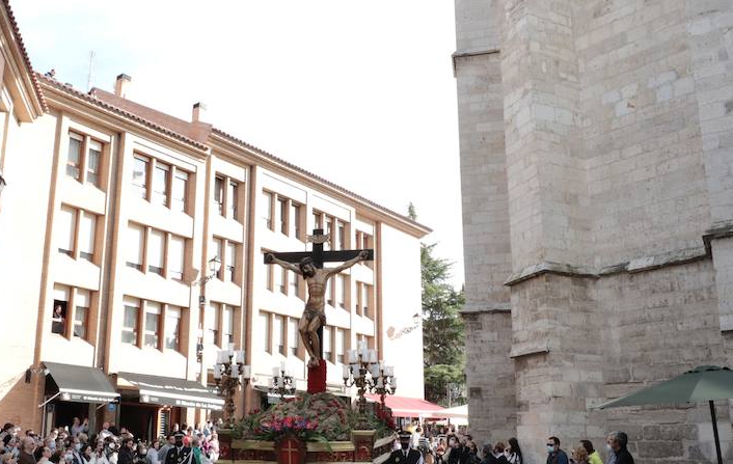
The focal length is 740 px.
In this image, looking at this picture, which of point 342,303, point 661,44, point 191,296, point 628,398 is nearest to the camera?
point 628,398

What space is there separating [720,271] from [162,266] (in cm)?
2175

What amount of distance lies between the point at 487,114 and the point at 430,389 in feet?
104

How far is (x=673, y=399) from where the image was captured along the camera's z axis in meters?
9.32

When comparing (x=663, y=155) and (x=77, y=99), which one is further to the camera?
(x=77, y=99)

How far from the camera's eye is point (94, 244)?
27262 millimetres

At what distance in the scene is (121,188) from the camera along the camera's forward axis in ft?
92.0

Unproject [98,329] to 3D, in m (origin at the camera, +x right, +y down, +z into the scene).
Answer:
(-9.91, 3.60, 26.50)

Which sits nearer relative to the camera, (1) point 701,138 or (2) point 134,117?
(1) point 701,138

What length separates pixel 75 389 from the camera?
2368cm

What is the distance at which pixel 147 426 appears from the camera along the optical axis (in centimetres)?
2797

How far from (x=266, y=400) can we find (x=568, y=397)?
20.6 meters

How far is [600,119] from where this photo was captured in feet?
53.5

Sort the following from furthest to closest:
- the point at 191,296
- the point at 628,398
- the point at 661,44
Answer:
1. the point at 191,296
2. the point at 661,44
3. the point at 628,398

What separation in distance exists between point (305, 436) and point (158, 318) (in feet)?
66.6

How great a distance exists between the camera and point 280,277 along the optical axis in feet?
115

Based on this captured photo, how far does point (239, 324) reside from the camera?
3265 cm

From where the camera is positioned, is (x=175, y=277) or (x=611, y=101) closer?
(x=611, y=101)

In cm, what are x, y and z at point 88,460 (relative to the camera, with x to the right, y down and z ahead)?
(-575, 472, 1472)

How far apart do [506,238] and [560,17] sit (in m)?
5.64

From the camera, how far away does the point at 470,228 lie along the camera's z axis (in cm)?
2009

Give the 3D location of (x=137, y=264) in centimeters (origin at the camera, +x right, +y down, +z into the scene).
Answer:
(-898, 127, 2836)

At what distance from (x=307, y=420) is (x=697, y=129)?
380 inches
